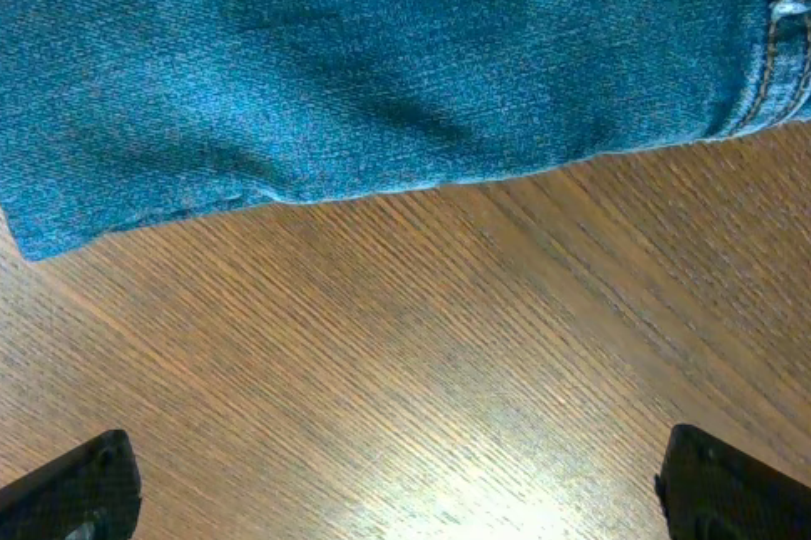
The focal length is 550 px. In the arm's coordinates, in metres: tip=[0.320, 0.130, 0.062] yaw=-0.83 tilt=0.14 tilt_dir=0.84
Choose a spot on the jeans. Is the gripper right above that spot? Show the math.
Jeans: pixel (174, 91)
Spot straight below the gripper: (406, 301)
Offset right in the picture ≈ -0.049 m
Offset up in the picture ≈ 0.061 m
Picture right, in the arm's axes = (cos(yaw), sin(yaw)) = (cos(-0.83), sin(-0.83)) = (0.675, -0.738)
Picture up, in the arm's axes = (-sin(yaw), cos(yaw)) = (0.738, 0.675)
Move = offset right · picture right + offset up · picture up = -0.049 · (0.675, -0.738) + 0.061 · (0.738, 0.675) = (0.012, 0.077) m
New position = tip + move = (0.320, 0.130) + (0.012, 0.077) = (0.332, 0.207) m
Distance to move = √(0.012² + 0.077²) = 0.078 m
Lined up (within 0.02 m)? 0.078 ≥ 0.02, so no
